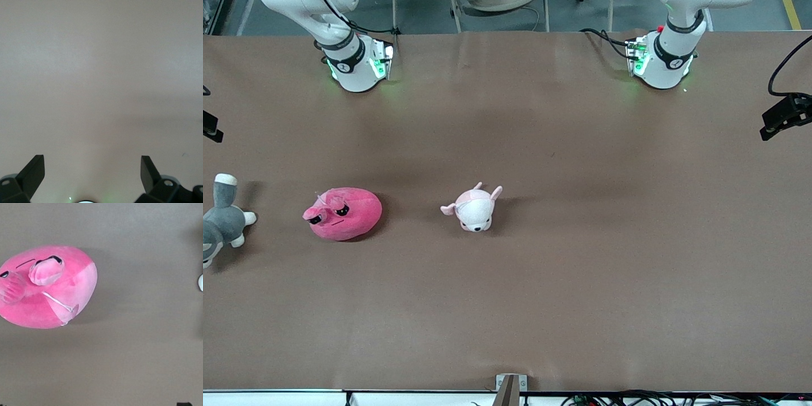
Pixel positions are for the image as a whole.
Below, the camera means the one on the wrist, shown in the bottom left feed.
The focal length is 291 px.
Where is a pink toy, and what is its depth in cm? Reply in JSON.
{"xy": [45, 287], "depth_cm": 44.6}
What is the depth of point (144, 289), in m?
0.602
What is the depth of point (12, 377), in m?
0.636
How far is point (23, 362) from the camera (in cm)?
62.9
